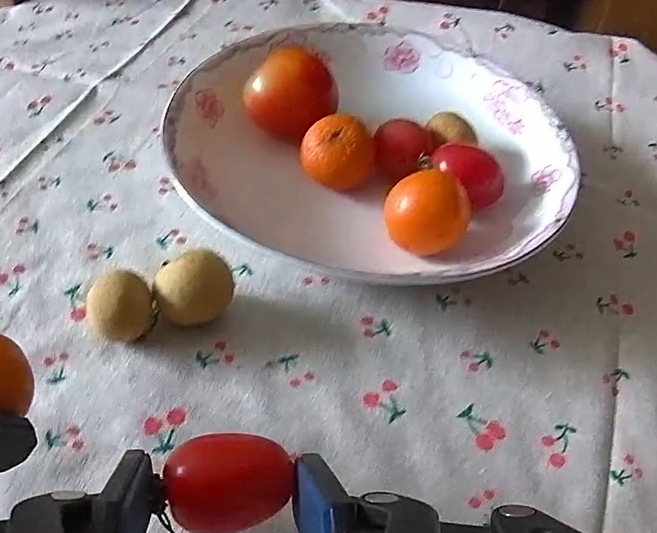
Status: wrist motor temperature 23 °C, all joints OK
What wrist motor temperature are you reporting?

23 °C

50 cm — is point [576, 254] closer than that to the camera?

Yes.

camera to point [557, 203] distance pls
(in centimeters)

24.8

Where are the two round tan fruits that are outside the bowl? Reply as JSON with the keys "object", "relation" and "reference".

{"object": "two round tan fruits", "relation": "on", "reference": "patterned cloth"}

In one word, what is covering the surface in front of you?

Tablecloth

Looking at this photo, what's the depth of the red cherry tomato at [228, 483] (centimeters)?

12.9

Let me check the distance from point [576, 254] to the red cherry tomato at [228, 483]. (in centimeters)

20.3

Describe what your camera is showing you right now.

A gripper holds a red, oval fruit like a cherry tomato over a cherry-patterned cloth, with two round tan fruits nearby and a white floral bowl holding red, orange and tan fruits.

